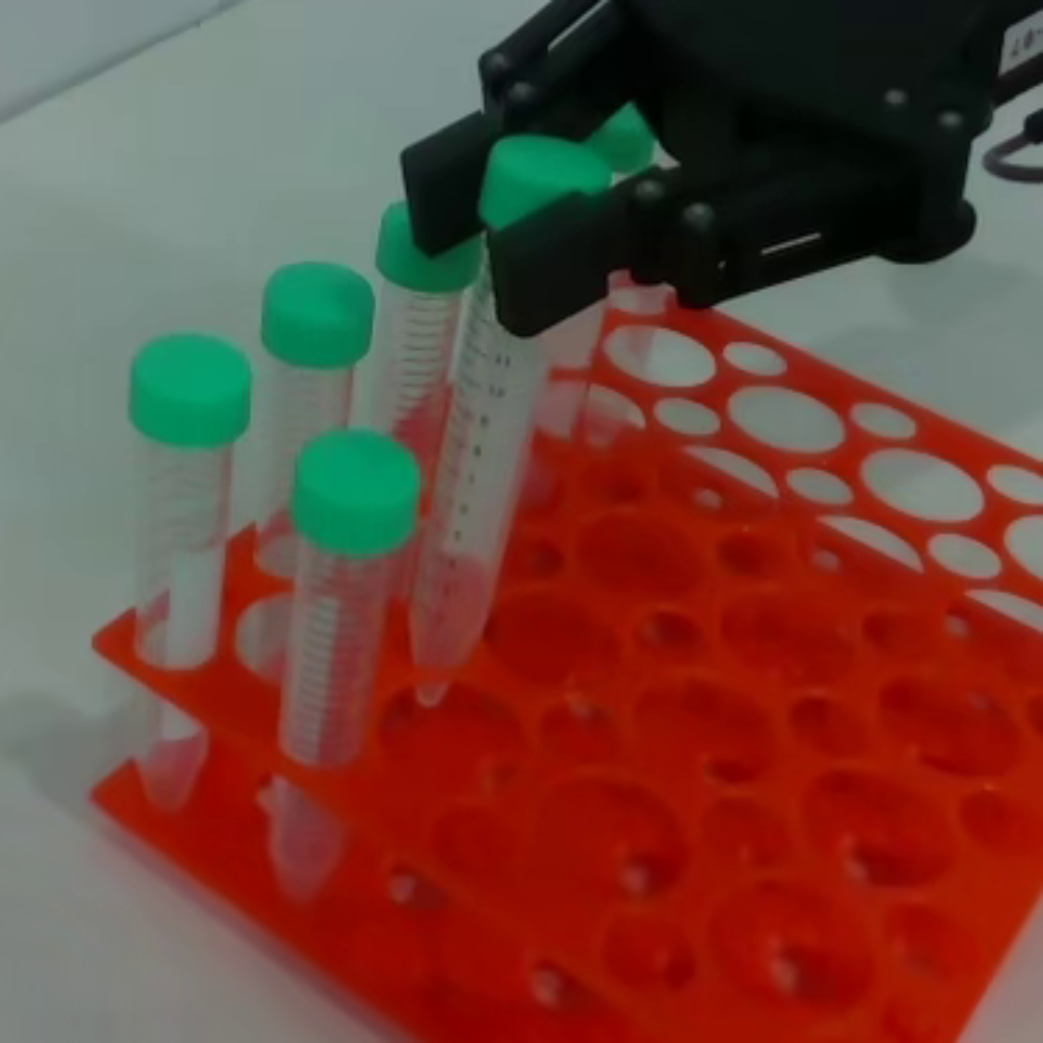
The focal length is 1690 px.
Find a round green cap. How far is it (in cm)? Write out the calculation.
Location: (357, 479)
Edges: (293, 492), (418, 492)
Size in pixels = 418 - 293 = 125 px
Real size: about 2.0 cm
Depth = focal length * real size / size in pixels = 1690 * 2.0 / 125 = 27.0 cm
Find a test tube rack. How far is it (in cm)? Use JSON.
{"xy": [699, 874], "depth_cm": 29.9}
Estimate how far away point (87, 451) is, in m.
0.448
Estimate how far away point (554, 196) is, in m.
0.276
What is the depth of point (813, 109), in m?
0.263
